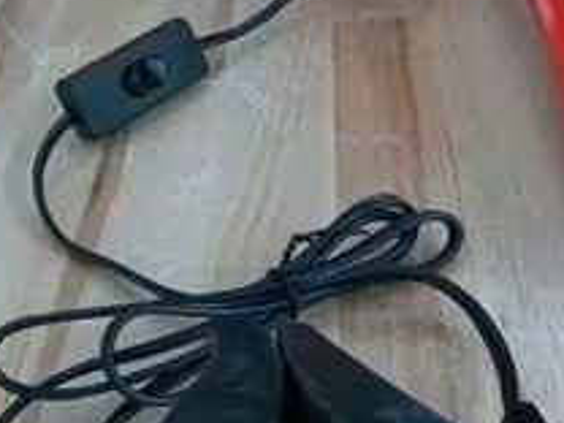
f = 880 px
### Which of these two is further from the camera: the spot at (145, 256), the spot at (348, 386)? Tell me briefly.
The spot at (145, 256) is farther.

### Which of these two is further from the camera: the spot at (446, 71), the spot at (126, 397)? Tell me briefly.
The spot at (446, 71) is farther.

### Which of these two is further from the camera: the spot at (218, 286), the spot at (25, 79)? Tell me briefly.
The spot at (25, 79) is farther.

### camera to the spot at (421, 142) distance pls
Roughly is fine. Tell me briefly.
Somewhere near 0.31m.

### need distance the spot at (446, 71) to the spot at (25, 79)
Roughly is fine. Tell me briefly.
Best guess: 0.18m.

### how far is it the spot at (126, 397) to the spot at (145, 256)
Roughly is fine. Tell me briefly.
Roughly 0.06m.

